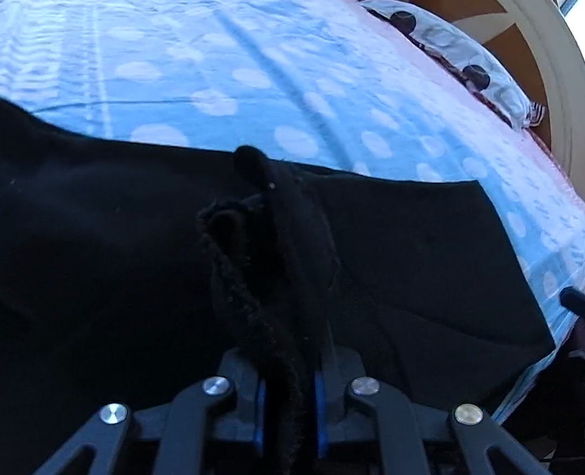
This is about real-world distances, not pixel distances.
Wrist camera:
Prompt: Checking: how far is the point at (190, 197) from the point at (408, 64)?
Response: 63.6 centimetres

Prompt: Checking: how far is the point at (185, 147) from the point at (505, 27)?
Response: 130.2 centimetres

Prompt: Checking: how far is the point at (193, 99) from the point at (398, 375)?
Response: 19.6 centimetres

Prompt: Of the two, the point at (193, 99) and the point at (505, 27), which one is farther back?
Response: The point at (505, 27)

